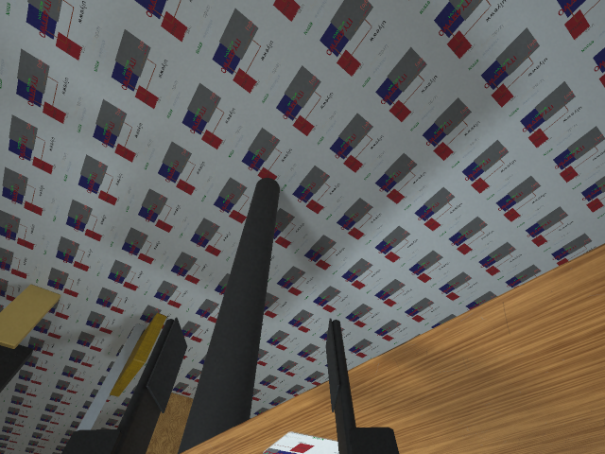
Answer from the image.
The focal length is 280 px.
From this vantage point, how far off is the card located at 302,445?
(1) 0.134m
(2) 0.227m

2

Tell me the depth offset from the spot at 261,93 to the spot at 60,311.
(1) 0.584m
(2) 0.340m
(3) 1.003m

1

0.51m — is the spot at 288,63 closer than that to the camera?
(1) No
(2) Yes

1

